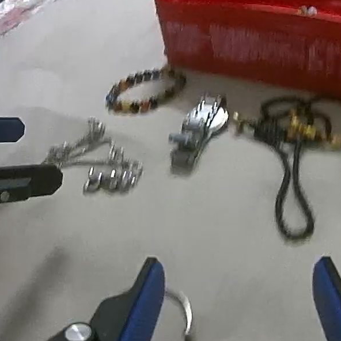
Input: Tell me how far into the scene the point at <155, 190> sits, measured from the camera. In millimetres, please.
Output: 224 millimetres
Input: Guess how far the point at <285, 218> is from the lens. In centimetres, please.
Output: 18.7 centimetres
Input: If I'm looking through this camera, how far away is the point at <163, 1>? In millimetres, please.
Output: 279 millimetres
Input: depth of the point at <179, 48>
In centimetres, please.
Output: 30.7 centimetres
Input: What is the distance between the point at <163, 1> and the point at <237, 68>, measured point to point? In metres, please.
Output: 0.087 metres
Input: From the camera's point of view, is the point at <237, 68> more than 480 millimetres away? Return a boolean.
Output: False
